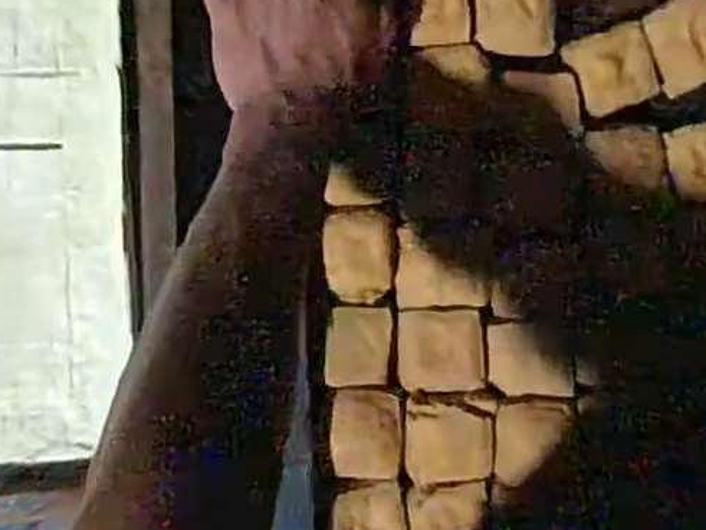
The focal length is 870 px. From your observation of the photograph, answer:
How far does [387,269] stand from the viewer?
1.655 feet

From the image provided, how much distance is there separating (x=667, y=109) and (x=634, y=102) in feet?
0.067

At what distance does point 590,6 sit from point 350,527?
348mm

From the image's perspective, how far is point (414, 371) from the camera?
20.31 inches

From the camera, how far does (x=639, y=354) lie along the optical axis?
0.509m

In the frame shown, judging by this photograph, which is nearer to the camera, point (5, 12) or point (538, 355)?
point (538, 355)

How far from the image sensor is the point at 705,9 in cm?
49.9

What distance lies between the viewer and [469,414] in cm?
52.2

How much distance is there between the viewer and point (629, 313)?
0.513 m

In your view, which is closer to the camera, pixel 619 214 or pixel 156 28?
pixel 619 214

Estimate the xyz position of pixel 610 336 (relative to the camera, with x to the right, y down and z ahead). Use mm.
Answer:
(155, 43, 516)

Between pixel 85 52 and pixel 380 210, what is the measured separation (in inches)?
11.34

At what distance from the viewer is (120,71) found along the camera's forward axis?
2.126 ft

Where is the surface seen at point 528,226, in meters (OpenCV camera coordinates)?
(0.106, -0.023, 0.517)

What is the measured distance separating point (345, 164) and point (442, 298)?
98 millimetres

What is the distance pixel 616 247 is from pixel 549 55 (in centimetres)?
12.2

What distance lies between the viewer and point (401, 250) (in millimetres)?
507

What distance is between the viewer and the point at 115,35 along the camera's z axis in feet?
2.118

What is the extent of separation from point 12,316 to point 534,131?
0.422 m

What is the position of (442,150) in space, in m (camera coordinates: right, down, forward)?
(0.053, -0.068, 0.505)

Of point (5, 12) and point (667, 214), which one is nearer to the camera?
point (667, 214)
